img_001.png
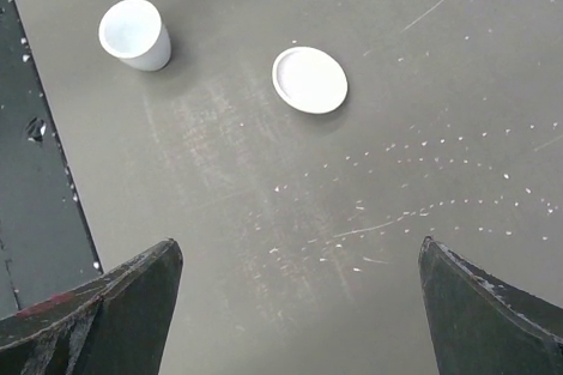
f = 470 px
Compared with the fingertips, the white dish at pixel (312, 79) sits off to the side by 0.5 cm right.
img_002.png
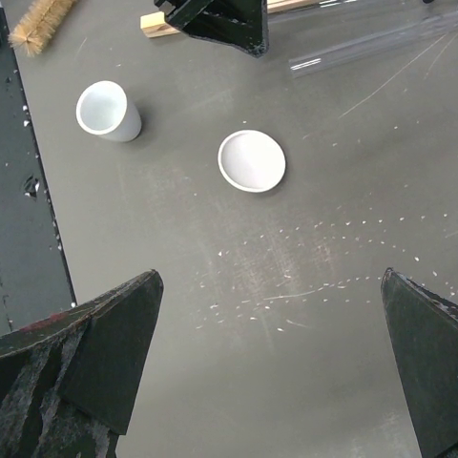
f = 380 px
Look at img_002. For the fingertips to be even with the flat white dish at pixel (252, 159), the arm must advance 15.4 cm.
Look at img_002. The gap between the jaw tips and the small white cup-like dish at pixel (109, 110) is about 24.3 cm.
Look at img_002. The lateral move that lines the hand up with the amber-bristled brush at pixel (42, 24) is 22.3 cm left.
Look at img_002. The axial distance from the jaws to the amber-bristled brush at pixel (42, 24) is 30.1 cm.
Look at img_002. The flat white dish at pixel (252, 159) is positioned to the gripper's left.
